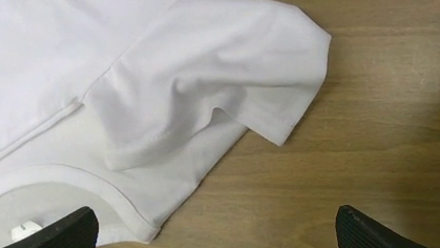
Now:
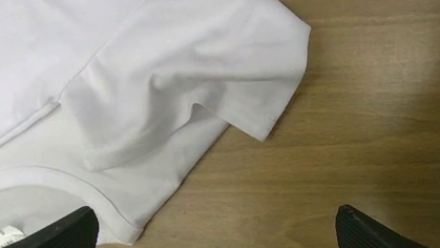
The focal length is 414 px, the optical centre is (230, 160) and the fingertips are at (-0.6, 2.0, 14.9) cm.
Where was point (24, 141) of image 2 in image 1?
[47, 139]
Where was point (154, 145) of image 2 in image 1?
[174, 147]
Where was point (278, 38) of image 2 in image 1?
[299, 46]
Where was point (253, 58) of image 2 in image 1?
[274, 65]
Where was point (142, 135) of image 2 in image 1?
[163, 136]
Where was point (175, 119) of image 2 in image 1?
[196, 122]
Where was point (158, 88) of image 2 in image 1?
[180, 92]
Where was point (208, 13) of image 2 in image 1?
[231, 20]
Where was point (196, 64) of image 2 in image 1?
[218, 69]
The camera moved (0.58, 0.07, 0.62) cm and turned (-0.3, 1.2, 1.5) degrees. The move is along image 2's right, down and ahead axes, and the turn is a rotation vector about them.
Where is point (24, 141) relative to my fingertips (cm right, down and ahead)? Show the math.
Match in image 1: (47, 139)
Lens distortion: small
Corrected for the turn = (47, 139) rotated by (0.3, -1.2, -1.5) degrees = (36, 142)
Shift in x = 36 - 24 = 12 px
Pixels from centre = 36 - 230 = -194 px
Depth = (focal length * move right - pixels from centre * move ahead) / shift = (414 * 0.58 - (-194) * 0.62) / 12 = (240.12 - (-120.28)) / 12 = 360.4 / 12 = 30.0 cm
Right of the camera: about -15.1 cm
Down from the camera: about -1.4 cm
Offset = (right, down, depth) - fingertips = (-15.1, -1.4, 30.0) - (-0.6, 2.0, 14.9) = (-14.5, -3.4, 15.1) cm
Between the fingers? no
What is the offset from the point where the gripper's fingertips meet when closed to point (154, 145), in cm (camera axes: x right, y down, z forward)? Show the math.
Match in image 1: (174, 147)
Lens distortion: small
Corrected for the turn = (174, 147) rotated by (0.3, -1.2, -1.5) degrees = (165, 146)
Shift in x = 165 - 154 = 11 px
Pixels from centre = 165 - 230 = -65 px
Depth = (focal length * move right - pixels from centre * move ahead) / shift = (414 * 0.58 - (-65) * 0.62) / 11 = (240.12 - (-40.3)) / 11 = 280.42 / 11 = 25.5 cm
Right of the camera = (x - centre x) * depth / focal length = (154 - 230) * 25.5 / 414 = -4.7 cm
Down from the camera = (y - centre y) * depth / focal length = (145 - 160) * 25.5 / 414 = -0.9 cm
Offset = (right, down, depth) - fingertips = (-4.7, -0.9, 25.5) - (-0.6, 2.0, 14.9) = (-4.1, -2.9, 10.6) cm
Between the fingers? no
